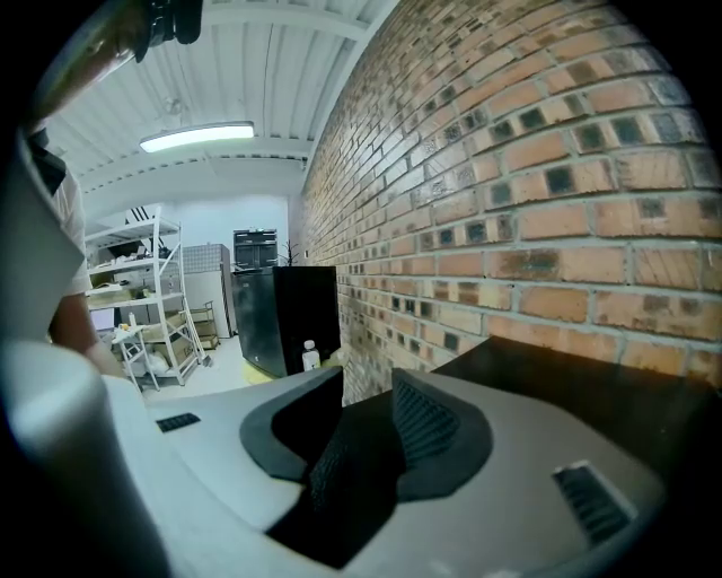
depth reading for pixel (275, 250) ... 345.9 centimeters
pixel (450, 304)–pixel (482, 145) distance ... 34.6 centimeters
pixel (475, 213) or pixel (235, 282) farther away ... Pixel (235, 282)
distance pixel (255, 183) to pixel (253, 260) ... 171.6 centimeters
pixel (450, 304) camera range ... 36.5 centimeters
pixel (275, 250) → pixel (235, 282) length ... 312.0 centimeters
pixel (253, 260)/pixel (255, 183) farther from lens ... Pixel (253, 260)
